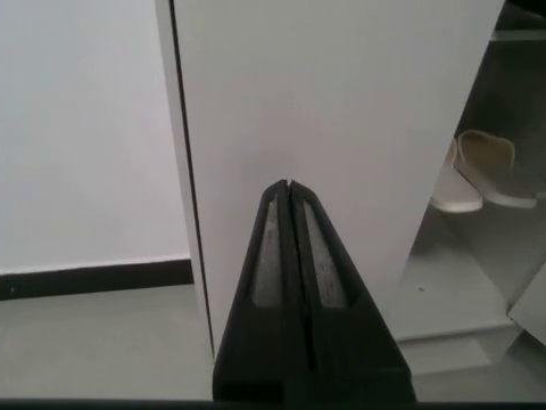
Checking: how far is pixel (317, 54) from my camera right now?
Answer:
The depth is 9.7 in.
Tell me the distance between pixel (182, 101) and pixel (364, 73).
Answer:
Roughly 5.0 in in a straight line.
For this photo, is pixel (154, 179) or pixel (228, 33) closer to the camera?
Answer:
Pixel (228, 33) is in front.
Which one is farther, camera-wise: pixel (114, 96) or pixel (223, 27)?
Answer:
Pixel (114, 96) is deeper.
Distance of pixel (364, 73) from the lens?
Answer:
That's 10.3 in.
please estimate depth for pixel (182, 101)
Answer:
Around 9.7 in.
